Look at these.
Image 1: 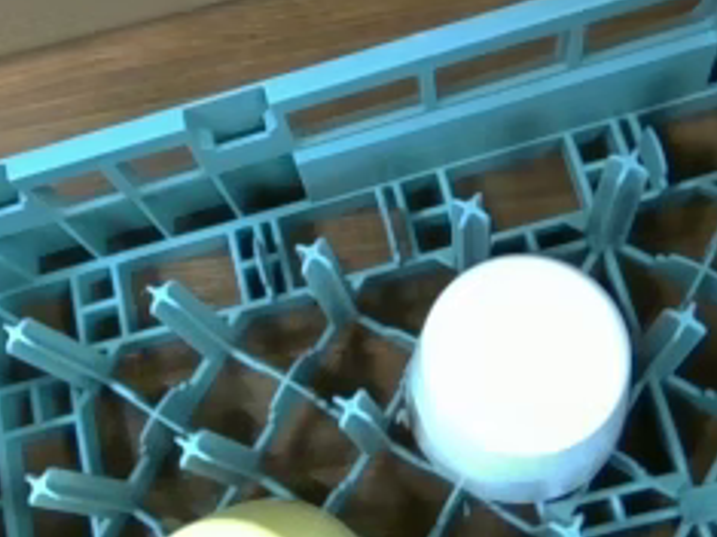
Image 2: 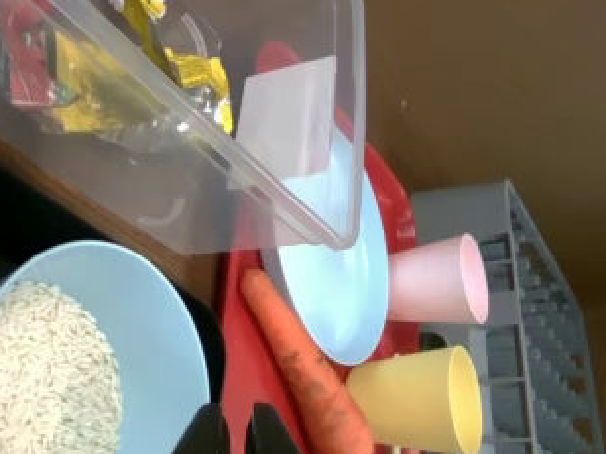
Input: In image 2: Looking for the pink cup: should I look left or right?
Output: Right
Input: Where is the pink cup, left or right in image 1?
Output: Right
